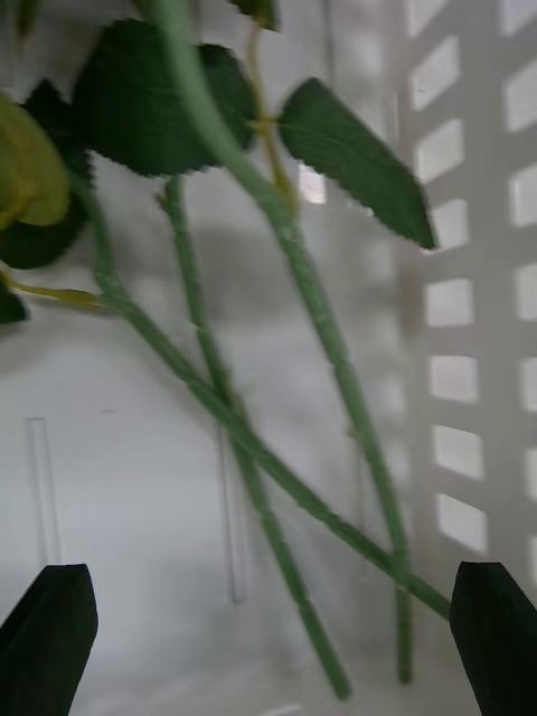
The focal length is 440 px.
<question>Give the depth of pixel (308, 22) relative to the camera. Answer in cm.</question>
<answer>16.1 cm</answer>
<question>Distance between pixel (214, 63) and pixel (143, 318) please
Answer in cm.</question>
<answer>9.1 cm</answer>
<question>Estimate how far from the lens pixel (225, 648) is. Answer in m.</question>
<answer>0.159 m</answer>
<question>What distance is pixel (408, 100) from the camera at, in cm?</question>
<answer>16.4 cm</answer>
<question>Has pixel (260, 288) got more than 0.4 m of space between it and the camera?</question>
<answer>no</answer>
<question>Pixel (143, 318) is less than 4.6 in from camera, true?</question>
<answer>no</answer>
